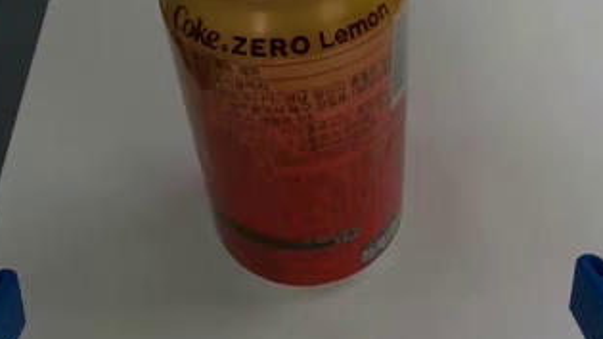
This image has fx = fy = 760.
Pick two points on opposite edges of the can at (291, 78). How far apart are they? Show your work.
Real size ≈ 6.0 cm
Edges: (180, 78), (404, 78)
Size in pixels = 404 − 180 = 224 px
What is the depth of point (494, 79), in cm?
31.4
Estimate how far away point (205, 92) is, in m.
0.193
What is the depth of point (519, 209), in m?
0.265
